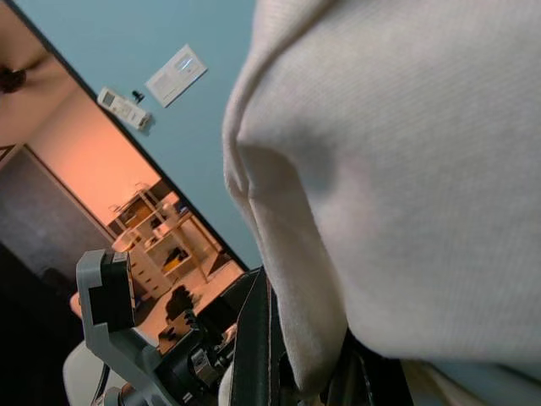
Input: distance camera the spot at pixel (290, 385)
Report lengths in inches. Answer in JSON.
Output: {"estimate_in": 2.7}
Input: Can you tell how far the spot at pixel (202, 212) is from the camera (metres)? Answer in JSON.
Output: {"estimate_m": 1.001}
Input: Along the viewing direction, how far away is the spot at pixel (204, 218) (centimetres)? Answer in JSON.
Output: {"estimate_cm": 101.0}
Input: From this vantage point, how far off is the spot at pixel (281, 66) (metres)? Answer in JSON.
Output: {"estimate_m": 0.054}
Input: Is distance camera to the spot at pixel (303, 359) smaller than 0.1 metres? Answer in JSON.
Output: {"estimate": true}
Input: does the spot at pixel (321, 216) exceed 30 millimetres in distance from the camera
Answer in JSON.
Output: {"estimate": true}
